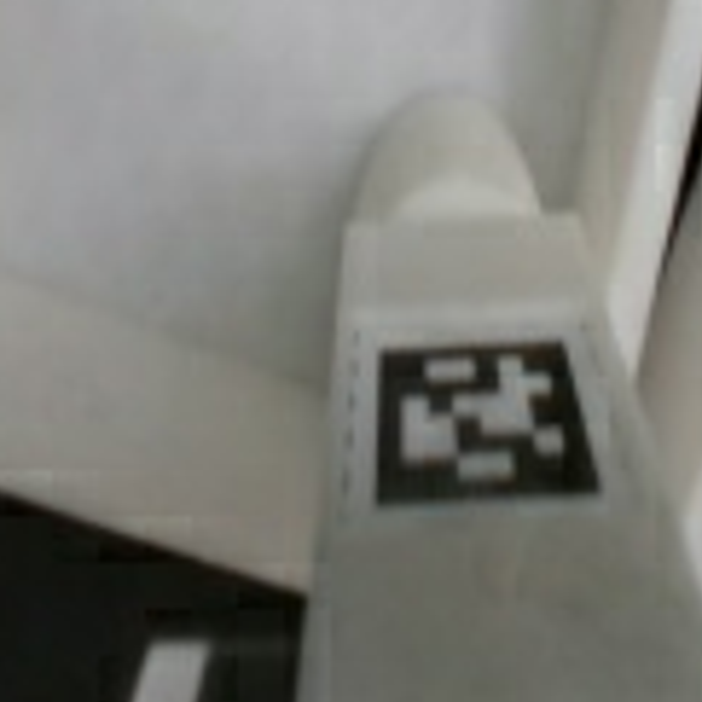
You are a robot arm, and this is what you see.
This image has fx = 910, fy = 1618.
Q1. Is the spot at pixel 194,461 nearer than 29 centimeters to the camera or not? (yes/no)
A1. Yes

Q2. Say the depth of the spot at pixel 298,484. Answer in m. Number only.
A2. 0.151

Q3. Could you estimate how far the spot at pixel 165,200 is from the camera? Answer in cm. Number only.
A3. 15.2

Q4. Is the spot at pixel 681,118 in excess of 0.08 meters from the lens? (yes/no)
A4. Yes

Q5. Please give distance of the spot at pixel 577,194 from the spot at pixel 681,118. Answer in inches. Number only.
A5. 1.2

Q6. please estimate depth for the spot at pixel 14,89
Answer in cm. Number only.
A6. 14.9

